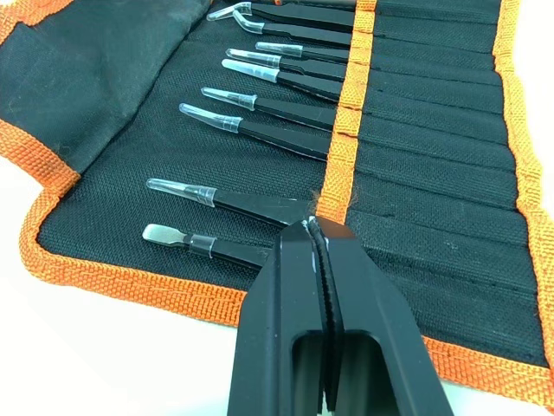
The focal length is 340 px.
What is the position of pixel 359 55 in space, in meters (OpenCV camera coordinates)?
(0.035, -0.064, 0.147)

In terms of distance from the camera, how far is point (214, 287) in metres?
0.099

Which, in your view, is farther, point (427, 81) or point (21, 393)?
point (427, 81)

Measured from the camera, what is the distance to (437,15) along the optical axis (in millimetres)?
156

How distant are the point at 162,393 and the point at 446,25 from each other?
180mm

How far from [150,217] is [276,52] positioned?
0.296ft

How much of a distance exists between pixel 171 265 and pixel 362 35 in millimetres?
126

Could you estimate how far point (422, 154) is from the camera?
12.0cm

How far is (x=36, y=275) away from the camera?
101 mm

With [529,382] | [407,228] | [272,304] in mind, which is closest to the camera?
[272,304]

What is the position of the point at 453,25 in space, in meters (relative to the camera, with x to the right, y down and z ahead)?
(0.079, -0.082, 0.155)

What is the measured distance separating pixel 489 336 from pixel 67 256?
121 millimetres

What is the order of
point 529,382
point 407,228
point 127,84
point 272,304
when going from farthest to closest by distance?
point 127,84, point 407,228, point 529,382, point 272,304

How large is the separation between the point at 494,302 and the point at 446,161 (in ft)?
0.158

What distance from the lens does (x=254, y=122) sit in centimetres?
13.1

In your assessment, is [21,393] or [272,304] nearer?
[272,304]

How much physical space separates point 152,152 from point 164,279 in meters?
0.048

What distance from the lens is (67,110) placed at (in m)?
0.120

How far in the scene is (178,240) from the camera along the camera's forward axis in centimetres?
10.4

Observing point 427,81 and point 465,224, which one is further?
point 427,81

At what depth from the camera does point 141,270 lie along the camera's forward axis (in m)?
0.101

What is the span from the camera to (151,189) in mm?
113

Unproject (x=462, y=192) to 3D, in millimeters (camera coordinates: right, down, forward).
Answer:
(60, -4, 112)
